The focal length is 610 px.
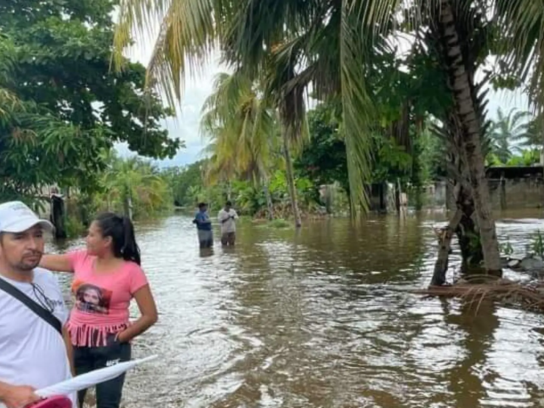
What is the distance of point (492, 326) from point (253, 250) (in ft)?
34.6

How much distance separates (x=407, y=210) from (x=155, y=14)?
2950 centimetres

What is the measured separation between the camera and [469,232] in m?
11.4

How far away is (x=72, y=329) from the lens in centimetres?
364

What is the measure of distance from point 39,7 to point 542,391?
1284 cm

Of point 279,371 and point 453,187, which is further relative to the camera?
point 453,187

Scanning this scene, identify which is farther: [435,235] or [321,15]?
[435,235]

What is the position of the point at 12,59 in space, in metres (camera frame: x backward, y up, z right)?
(-11.44, 2.76, -4.94)

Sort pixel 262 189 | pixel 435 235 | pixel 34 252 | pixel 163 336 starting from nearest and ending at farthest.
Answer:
pixel 34 252 < pixel 163 336 < pixel 435 235 < pixel 262 189

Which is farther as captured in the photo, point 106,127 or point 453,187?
point 106,127

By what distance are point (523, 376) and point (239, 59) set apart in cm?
617

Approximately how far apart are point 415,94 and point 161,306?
497 centimetres

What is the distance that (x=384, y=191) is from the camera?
3643 centimetres

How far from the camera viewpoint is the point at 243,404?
16.5 feet

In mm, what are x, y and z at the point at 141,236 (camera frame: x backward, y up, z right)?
(-26364, -1397, -5672)

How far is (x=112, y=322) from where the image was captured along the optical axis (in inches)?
141

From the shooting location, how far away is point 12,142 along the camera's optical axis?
10.8 metres

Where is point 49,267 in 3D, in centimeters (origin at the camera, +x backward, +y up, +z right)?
(-393, -41, -145)

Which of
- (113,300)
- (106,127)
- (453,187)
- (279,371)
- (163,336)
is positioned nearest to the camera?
(113,300)

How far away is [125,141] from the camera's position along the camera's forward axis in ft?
49.8

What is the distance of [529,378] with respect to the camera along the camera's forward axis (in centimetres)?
535

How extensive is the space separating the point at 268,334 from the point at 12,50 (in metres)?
7.65

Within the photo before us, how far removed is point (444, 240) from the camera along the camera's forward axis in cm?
907
